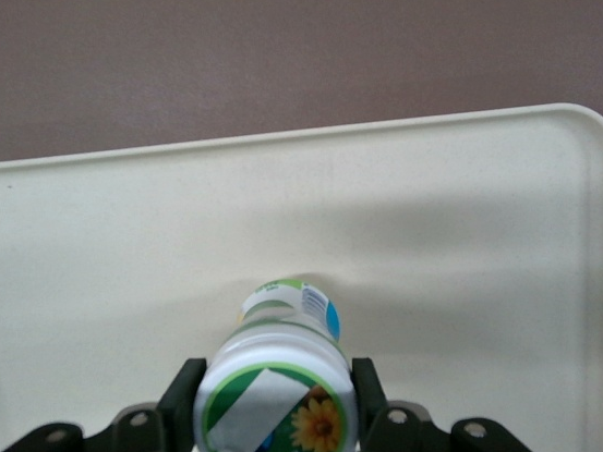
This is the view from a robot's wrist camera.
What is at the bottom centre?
It is a white plastic container with a green label and a flower picture.
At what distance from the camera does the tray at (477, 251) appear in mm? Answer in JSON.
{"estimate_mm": 235}
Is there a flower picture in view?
Yes, there is.
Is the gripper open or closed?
Partly open, around an object.
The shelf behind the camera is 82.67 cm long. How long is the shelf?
The shelf is 82.67 cm long.
